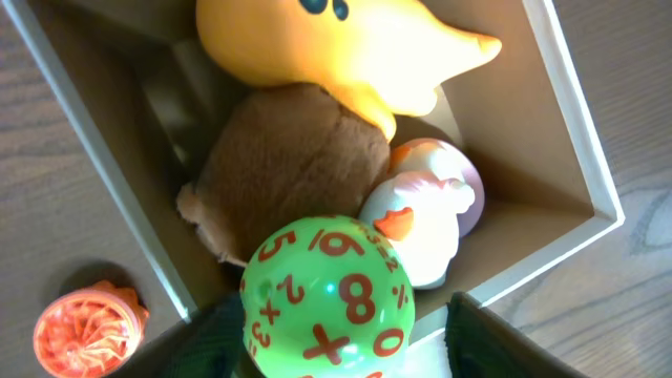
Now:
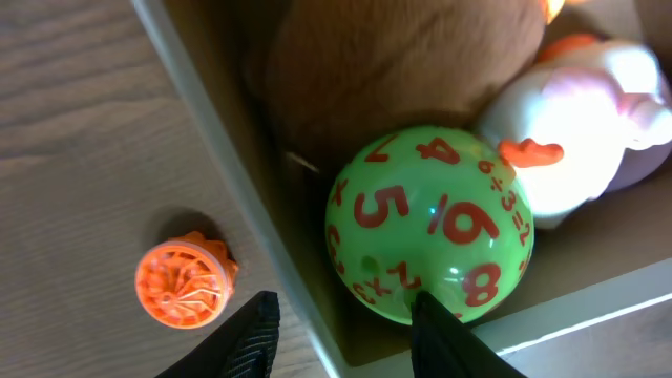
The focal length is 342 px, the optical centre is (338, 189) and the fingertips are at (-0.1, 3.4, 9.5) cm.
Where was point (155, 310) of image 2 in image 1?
[54, 365]
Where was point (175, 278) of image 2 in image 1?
[82, 328]
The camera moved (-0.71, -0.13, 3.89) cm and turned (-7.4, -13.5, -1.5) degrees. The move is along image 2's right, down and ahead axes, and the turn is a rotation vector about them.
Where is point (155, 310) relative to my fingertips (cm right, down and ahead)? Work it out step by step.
In image 1: (54, 365)
Lens distortion: small
Without the rotation = (54, 365) rotated by (7.4, 13.5, 1.5) degrees = (176, 287)
Parallax in y = 287 - 310 = -23 px
Pixels from centre = 287 - 189 = 98 px
Depth = (focal length * move down - pixels from centre * move ahead) / parallax = (342 * (-0.13) - 98 * 3.89) / (-23) = (-44.46 - 381.22) / (-23) = -425.68 / (-23) = 18.5 cm
Right of the camera = (x - centre x) * depth / focal length = (155 - 338) * 18.5 / 342 = -9.9 cm
Down from the camera = (y - centre y) * depth / focal length = (310 - 189) * 18.5 / 342 = 6.5 cm
From the fingertips = (right, down, depth) - fingertips = (-9.9, 6.5, 18.5) - (-0.1, 3.4, 9.5) = (-9.8, 3.1, 9.0) cm
Would the fingertips close on that exact spot? no
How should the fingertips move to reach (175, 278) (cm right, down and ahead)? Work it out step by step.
In image 1: (82, 328)
Lens distortion: small, but the point shifts too little to triangulate reliably
Depth by eye ~ 18.4 cm
Right of the camera = (x - centre x) * depth / focal length = (175 - 338) * 18.4 / 342 = -8.8 cm
Down from the camera = (y - centre y) * depth / focal length = (278 - 189) * 18.4 / 342 = 4.8 cm
From the fingertips = (right, down, depth) - fingertips = (-8.8, 4.8, 18.4) - (-0.1, 3.4, 9.5) = (-8.7, 1.4, 8.9) cm
Would the fingertips close on that exact spot? no
